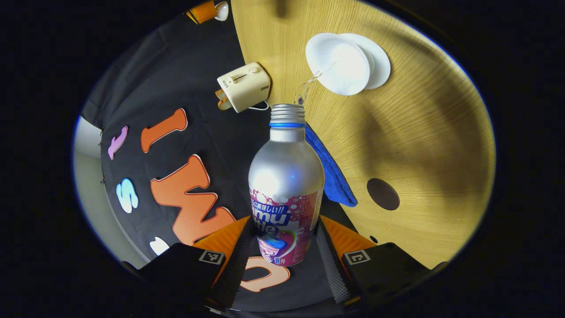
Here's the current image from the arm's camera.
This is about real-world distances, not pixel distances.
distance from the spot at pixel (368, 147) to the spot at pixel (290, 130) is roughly 204 mm
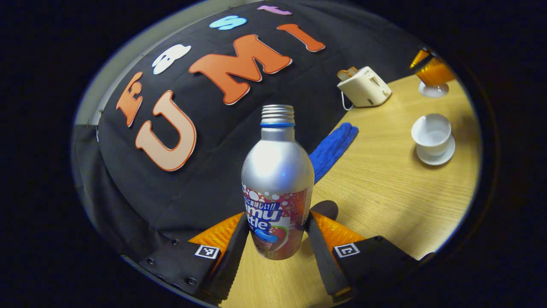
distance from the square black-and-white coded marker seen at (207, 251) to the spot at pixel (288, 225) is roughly 67 mm
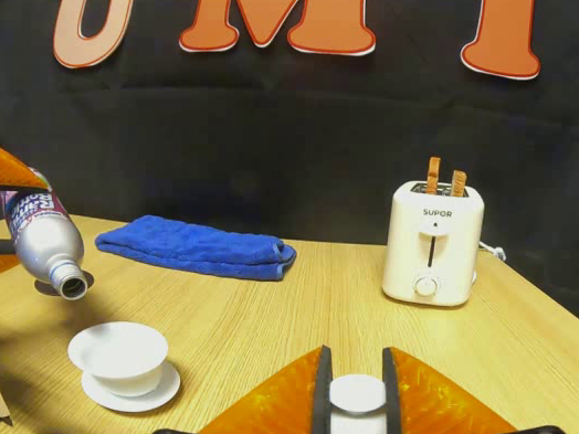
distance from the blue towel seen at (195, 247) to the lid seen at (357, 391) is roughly 511 mm
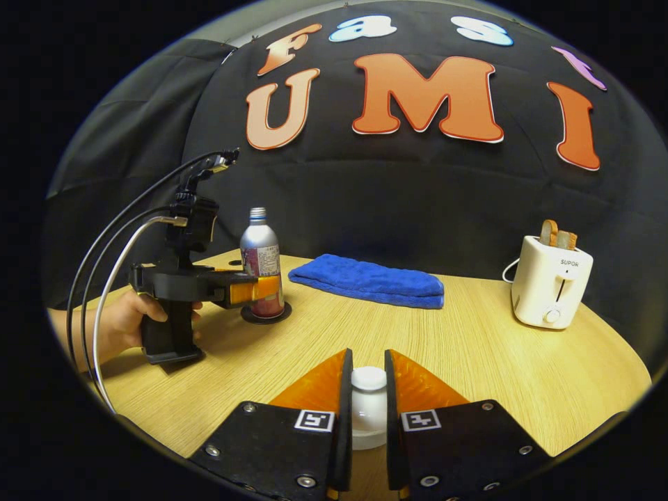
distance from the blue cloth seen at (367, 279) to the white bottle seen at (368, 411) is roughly 411 mm
